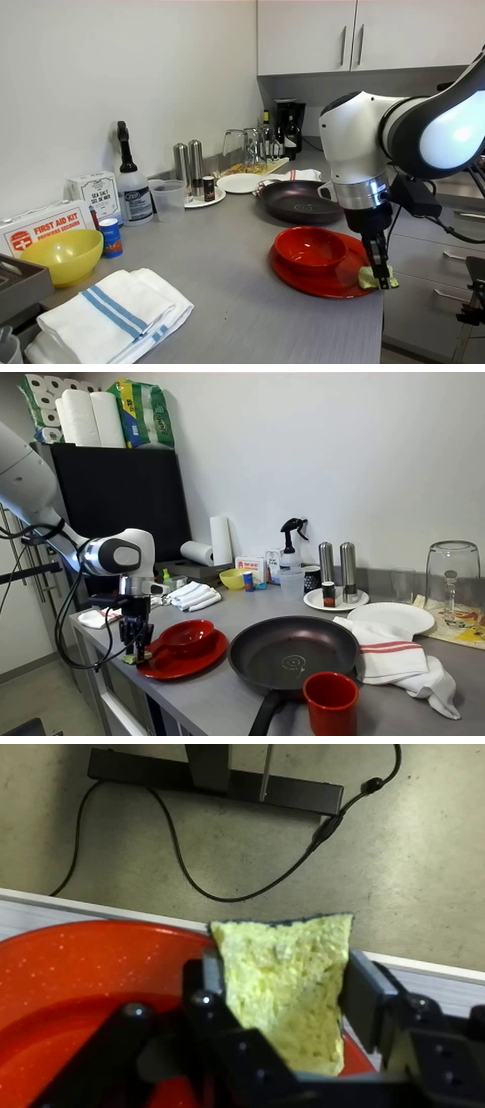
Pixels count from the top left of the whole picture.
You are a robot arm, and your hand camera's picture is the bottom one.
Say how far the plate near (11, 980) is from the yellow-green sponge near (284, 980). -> approx. 4.5 inches
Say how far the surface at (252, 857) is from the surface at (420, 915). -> approx. 17.4 inches
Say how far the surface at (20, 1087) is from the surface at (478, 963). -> approx. 46.5 inches
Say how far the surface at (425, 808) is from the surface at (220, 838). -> approx. 20.1 inches
